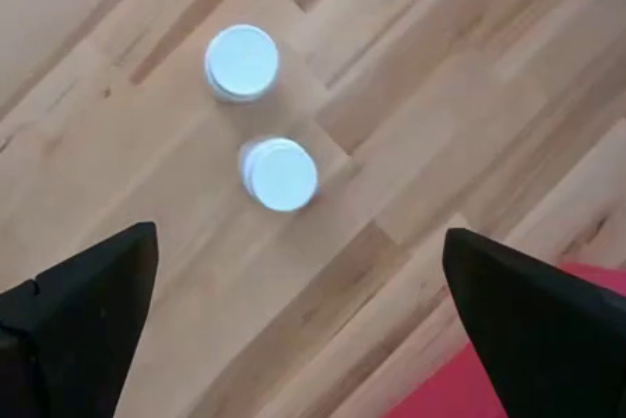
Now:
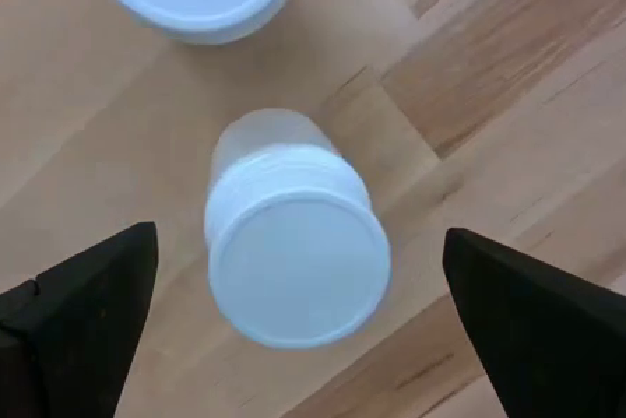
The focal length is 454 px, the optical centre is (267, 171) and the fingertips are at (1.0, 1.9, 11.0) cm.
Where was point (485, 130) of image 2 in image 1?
[370, 139]
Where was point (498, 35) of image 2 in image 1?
[368, 94]
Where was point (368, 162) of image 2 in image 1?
[312, 157]
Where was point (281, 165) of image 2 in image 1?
[275, 143]
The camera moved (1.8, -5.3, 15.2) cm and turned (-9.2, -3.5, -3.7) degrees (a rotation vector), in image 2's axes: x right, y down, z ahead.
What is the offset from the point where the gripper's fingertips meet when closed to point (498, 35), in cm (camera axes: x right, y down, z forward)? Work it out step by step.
Same point in image 1: (368, 94)
Lens distortion: small
With the camera's turn undone = (368, 94) rotated by (9.2, 3.5, 3.7) degrees = (410, 22)
Disparity in x = 410 − 498 = -88 px
Pixels from centre = 410 − 267 = 143 px
Depth = (focal length × move right − pixels from centre × move ahead) ÷ disparity = (454 × 1.8 − 143 × 15.2) ÷ (-88) = (817.2 − 2173.6) ÷ (-88) = -1356.4 ÷ (-88) = 15.4 cm
Right of the camera = (x − centre x) × depth ÷ focal length = (498 − 267) × 15.4 ÷ 454 = 7.8 cm
Down from the camera = (y − centre y) × depth ÷ focal length = (35 − 171) × 15.4 ÷ 454 = -4.6 cm
From the fingertips = (right, down, depth) − fingertips = (7.8, -4.6, 15.4) − (1.0, 1.9, 11.0) = (6.8, -6.5, 4.4) cm
If I closed now, would that point be between the fingertips? no
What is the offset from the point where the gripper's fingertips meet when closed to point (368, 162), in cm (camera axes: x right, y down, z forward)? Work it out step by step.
Same point in image 1: (312, 157)
Lens distortion: small
With the camera's turn undone = (312, 157) rotated by (9.2, 3.5, 3.7) degrees = (345, 87)
Disparity in y = 87 − 162 = -75 px
Pixels from centre = 87 − 171 = -84 px
Depth = (focal length × move down − pixels from centre × move ahead) ÷ disparity = (454 × (-5.3) − (-84) × 15.2) ÷ (-75) = (-2406.2 − (-1276.8)) ÷ (-75) = -1129.4 ÷ (-75) = 15.1 cm
Right of the camera = (x − centre x) × depth ÷ focal length = (368 − 267) × 15.1 ÷ 454 = 3.4 cm
Down from the camera = (y − centre y) × depth ÷ focal length = (162 − 171) × 15.1 ÷ 454 = -0.3 cm
From the fingertips = (right, down, depth) − fingertips = (3.4, -0.3, 15.1) − (1.0, 1.9, 11.0) = (2.4, -2.2, 4.1) cm
If I closed now, would that point be between the fingertips? no
